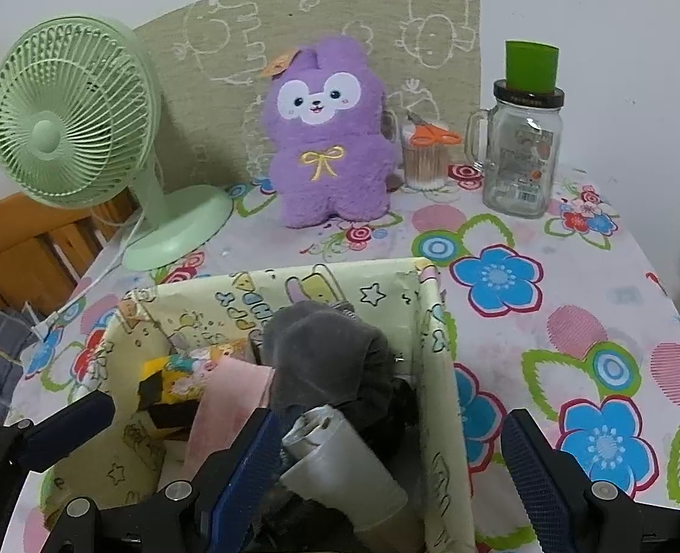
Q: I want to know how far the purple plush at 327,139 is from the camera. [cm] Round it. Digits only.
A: 37
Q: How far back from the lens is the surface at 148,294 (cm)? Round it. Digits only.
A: 22
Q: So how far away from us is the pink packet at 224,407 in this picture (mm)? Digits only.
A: 166
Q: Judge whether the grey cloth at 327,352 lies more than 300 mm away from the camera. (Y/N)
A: N.
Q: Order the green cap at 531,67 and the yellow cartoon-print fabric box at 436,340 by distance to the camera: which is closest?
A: yellow cartoon-print fabric box
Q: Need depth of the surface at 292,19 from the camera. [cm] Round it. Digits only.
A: 38
